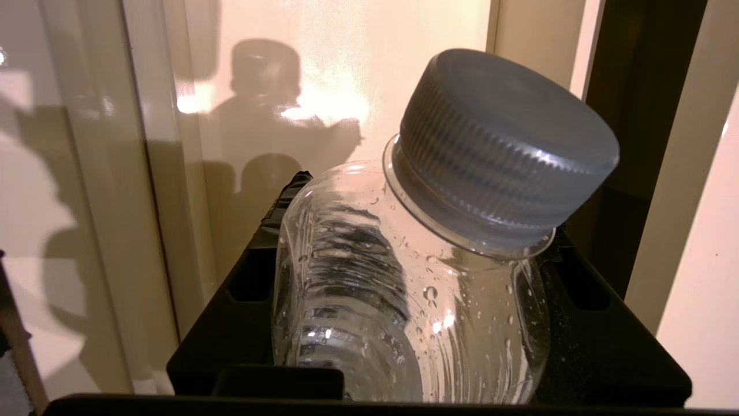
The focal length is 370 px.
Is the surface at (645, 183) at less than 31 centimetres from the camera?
Yes
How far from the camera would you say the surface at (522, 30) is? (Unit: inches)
8.3 inches
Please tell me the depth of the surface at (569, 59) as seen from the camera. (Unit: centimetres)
18.0 centimetres
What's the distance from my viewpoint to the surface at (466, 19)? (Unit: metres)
0.230 metres
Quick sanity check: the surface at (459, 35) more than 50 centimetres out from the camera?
No
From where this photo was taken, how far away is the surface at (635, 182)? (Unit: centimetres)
17.1 centimetres
